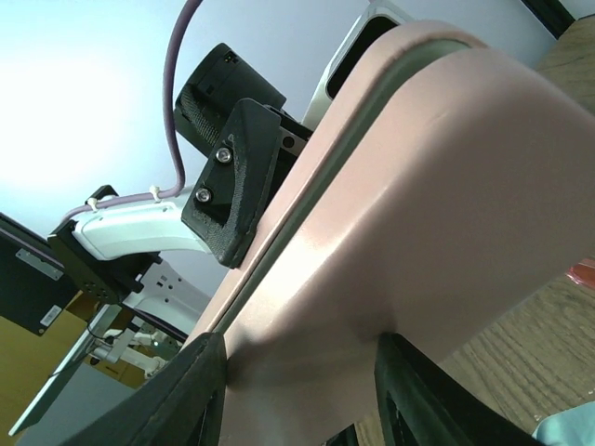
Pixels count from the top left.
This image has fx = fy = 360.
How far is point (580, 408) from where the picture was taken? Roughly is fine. 10 inches
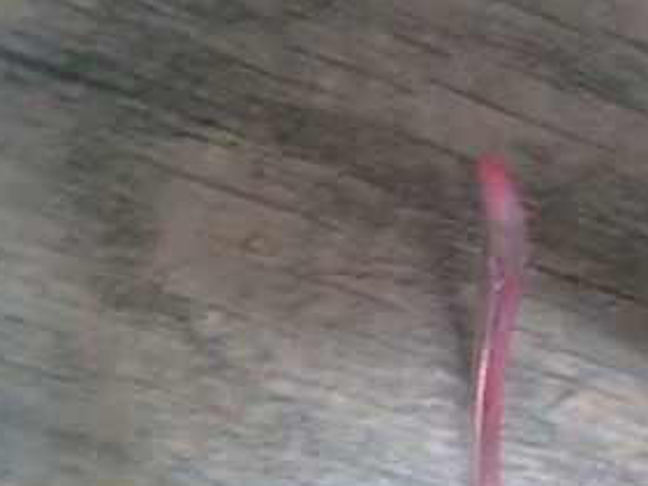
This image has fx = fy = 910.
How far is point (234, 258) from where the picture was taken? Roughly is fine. 4 inches
